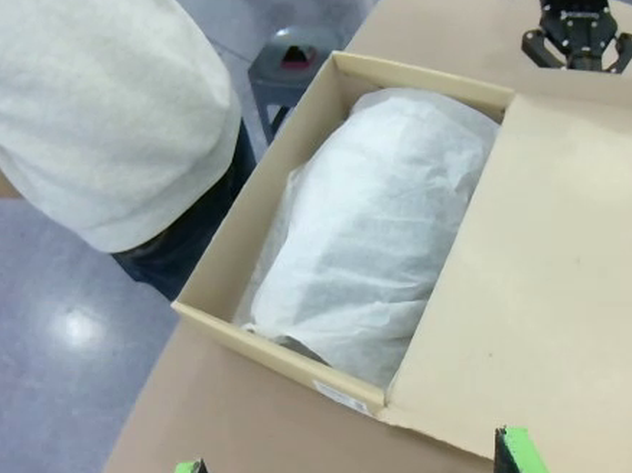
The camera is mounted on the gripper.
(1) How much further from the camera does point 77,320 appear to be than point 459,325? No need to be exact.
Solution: Approx. 1.4 metres.
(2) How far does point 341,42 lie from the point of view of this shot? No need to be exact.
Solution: Approx. 1.4 metres.
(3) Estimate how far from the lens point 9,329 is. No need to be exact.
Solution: Approx. 1.9 metres.
